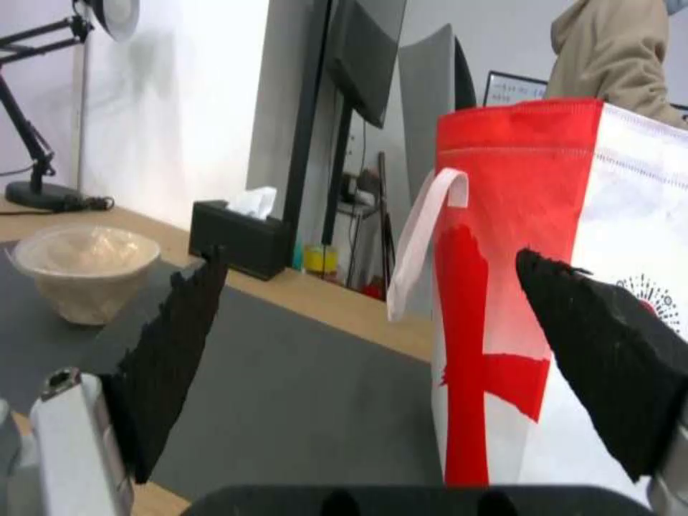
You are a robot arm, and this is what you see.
the point at (x=297, y=374)-the point at (x=344, y=122) closer to camera: The point at (x=297, y=374).
the point at (x=219, y=183) distance from the point at (x=178, y=486): 785 mm.
the point at (x=112, y=180) z distance from camera: 1077 mm.
depth at the point at (x=219, y=183): 1007 mm.
distance the point at (x=359, y=54) to the point at (x=535, y=211): 1022 mm.
the point at (x=178, y=486) z-depth: 316 mm.
